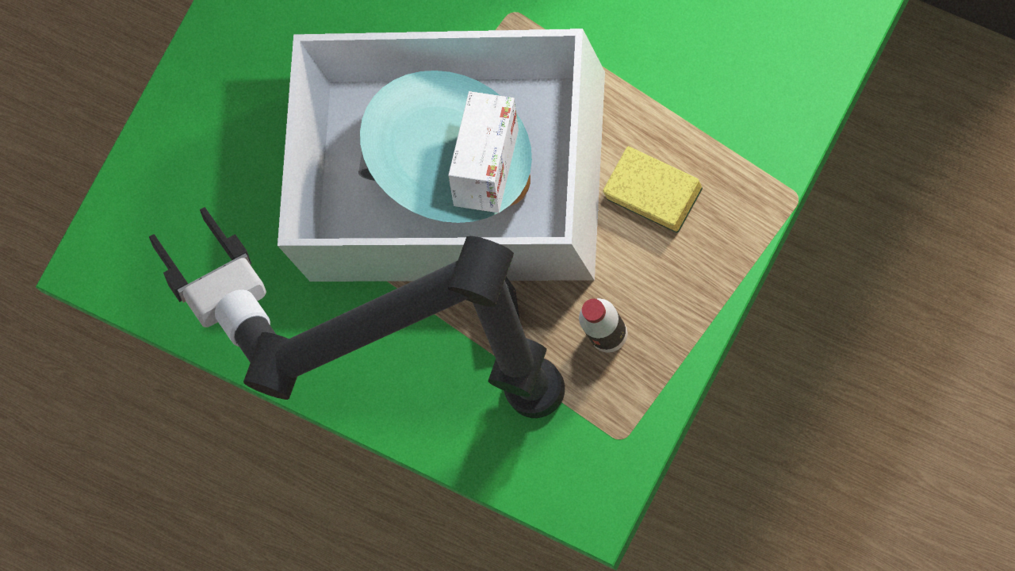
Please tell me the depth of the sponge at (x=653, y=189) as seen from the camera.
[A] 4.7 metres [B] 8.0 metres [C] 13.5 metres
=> A
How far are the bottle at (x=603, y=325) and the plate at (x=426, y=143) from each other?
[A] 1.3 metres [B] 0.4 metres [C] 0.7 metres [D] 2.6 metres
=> B
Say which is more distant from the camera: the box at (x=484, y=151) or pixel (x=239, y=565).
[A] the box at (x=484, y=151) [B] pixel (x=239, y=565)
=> B
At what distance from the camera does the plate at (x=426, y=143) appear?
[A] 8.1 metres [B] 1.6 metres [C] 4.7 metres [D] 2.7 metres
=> C
